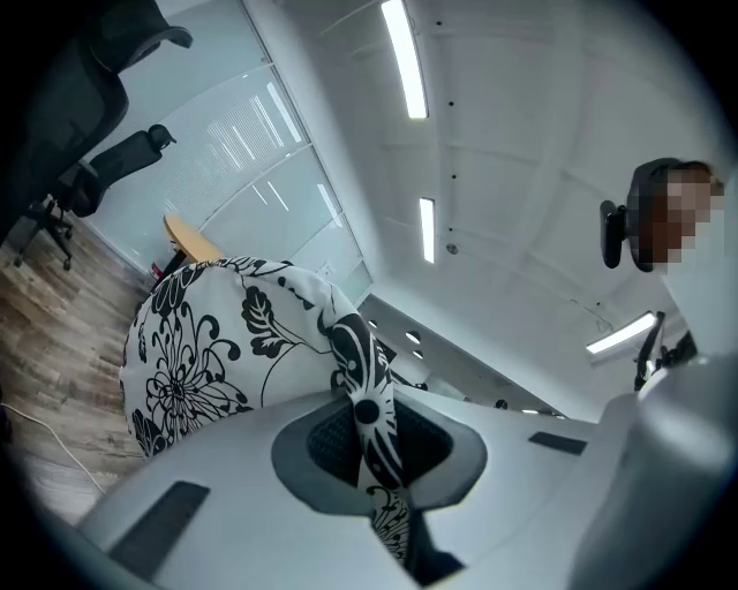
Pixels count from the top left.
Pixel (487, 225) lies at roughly 252 centimeters from the camera.
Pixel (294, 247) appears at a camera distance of 225 centimeters.
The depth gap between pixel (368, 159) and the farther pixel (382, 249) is 137 centimeters.
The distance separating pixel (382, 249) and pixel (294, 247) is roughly 201 centimeters.
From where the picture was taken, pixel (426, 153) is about 220 centimeters away.
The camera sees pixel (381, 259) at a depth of 387 centimeters.
